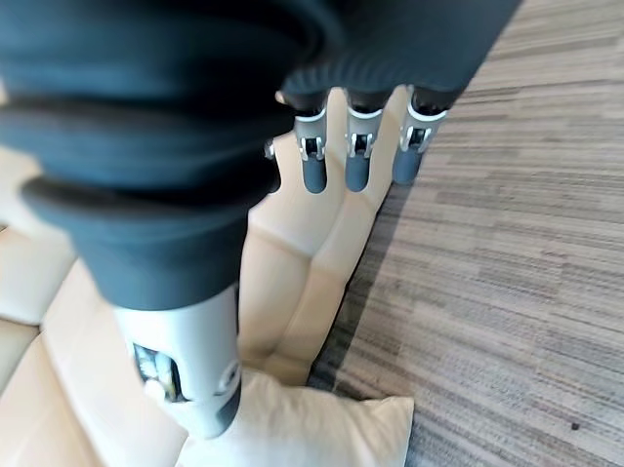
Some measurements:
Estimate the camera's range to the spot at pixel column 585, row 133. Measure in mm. 619 millimetres
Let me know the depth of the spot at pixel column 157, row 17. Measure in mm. 39 millimetres
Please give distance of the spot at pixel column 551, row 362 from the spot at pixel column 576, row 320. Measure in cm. 7.9 centimetres
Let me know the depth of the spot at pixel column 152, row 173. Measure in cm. 4.6 centimetres
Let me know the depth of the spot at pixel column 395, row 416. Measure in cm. 53.1 centimetres
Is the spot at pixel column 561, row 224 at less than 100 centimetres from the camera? yes
